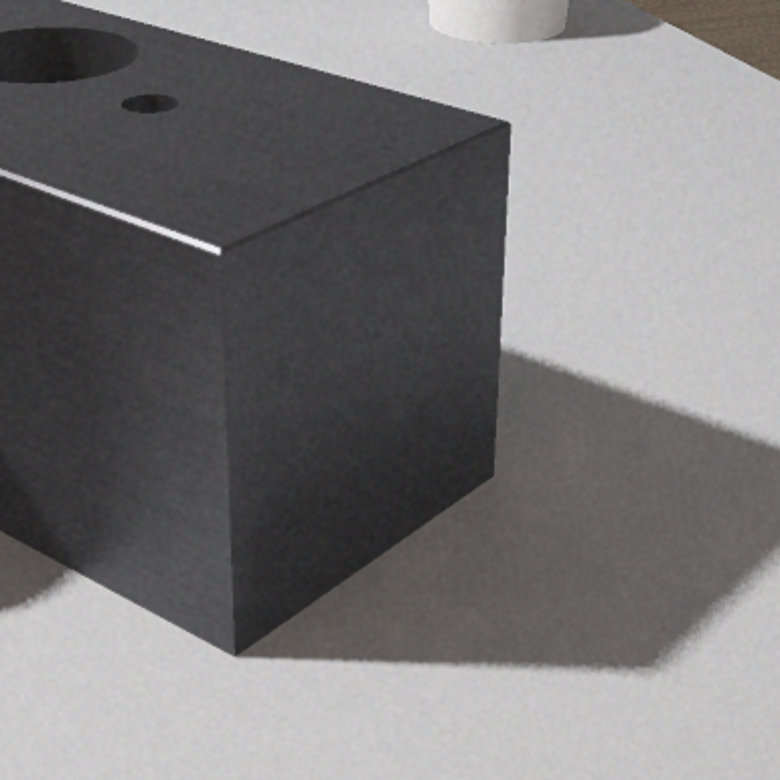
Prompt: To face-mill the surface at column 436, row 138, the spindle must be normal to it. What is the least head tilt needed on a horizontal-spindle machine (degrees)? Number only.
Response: 89

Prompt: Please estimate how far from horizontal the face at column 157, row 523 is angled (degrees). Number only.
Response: 90

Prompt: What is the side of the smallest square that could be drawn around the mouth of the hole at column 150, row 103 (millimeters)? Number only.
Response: 8

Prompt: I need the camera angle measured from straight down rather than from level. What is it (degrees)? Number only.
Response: 61

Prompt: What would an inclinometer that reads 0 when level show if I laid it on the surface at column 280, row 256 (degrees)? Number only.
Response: 90

